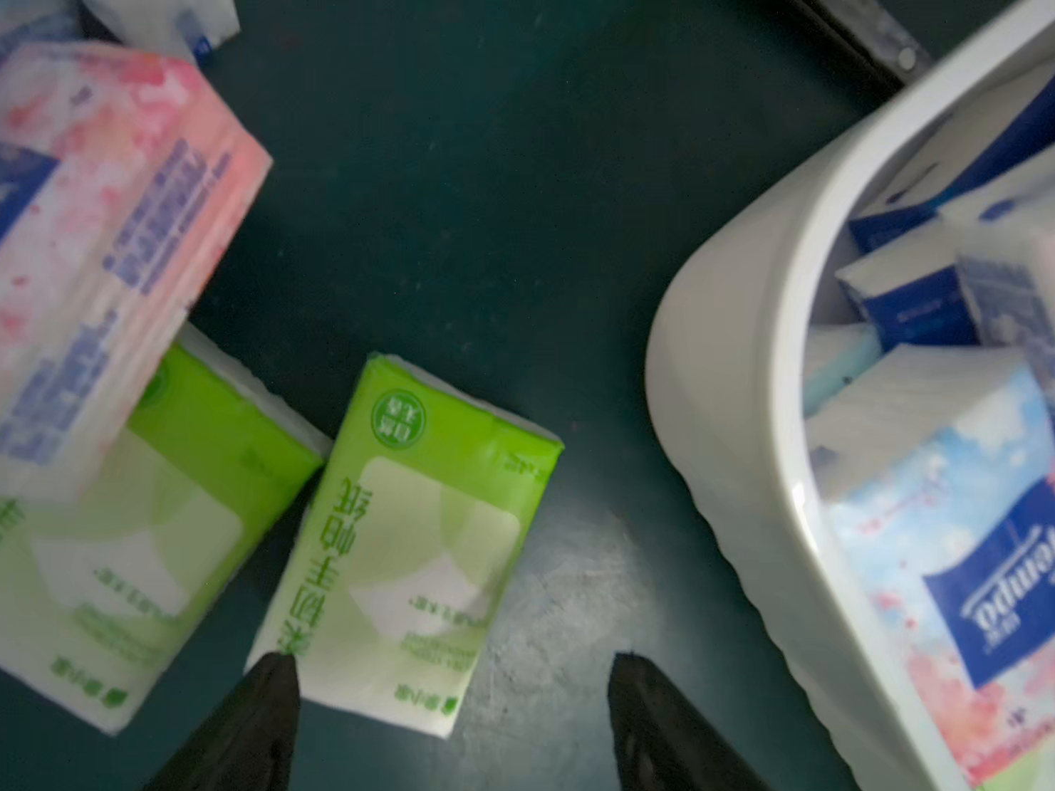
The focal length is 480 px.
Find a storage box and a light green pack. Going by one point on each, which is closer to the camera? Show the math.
Storage box: pixel (735, 457), depth ≈ 8.8 cm
Light green pack: pixel (414, 546), depth ≈ 11.1 cm
Compare the depths: 8.8 < 11.1
Answer: storage box
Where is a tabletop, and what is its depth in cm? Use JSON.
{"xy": [447, 186], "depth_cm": 12.9}
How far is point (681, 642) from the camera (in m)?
0.151
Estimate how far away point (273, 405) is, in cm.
11.7
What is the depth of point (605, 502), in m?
0.143
